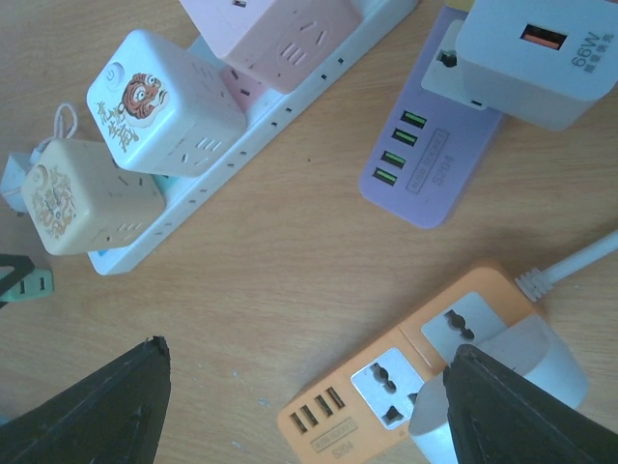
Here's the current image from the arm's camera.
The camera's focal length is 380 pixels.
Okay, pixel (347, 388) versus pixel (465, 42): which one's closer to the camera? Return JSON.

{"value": "pixel (465, 42)"}

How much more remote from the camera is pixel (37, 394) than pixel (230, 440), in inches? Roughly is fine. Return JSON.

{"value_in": 5}

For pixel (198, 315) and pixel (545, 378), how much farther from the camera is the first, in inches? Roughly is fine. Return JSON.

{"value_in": 7}

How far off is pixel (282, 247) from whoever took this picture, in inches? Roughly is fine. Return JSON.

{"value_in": 10}

